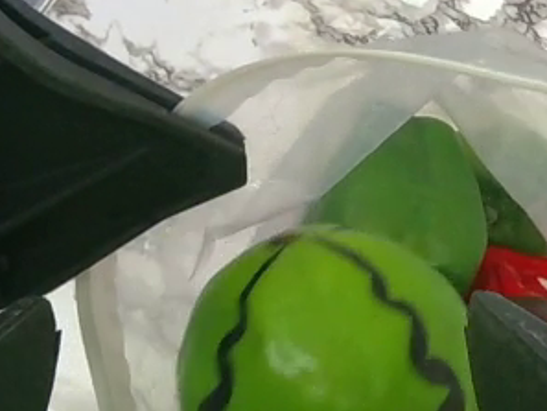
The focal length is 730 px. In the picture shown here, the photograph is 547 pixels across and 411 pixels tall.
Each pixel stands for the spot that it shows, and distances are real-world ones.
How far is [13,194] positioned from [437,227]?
0.445 ft

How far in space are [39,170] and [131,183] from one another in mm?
25

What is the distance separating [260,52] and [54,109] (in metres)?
0.31

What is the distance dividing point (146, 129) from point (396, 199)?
3.69 inches

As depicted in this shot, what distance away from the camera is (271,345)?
16.1 cm

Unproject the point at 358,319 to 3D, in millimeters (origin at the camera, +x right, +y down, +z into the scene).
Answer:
(19, 26, 162)

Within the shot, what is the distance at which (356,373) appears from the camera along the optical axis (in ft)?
0.51

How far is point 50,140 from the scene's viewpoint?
17.1cm

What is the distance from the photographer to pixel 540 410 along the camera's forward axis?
10.3 cm

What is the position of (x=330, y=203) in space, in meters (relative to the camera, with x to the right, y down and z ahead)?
(0.019, -0.001, 0.241)

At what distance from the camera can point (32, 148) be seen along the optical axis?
170 mm

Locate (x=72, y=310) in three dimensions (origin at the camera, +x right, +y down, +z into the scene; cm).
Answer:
(-12.9, 6.8, 46.6)

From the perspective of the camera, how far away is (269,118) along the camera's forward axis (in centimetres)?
21.2

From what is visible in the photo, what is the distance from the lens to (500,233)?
27.7cm

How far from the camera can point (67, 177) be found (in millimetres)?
177

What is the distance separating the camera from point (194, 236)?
9.09 inches
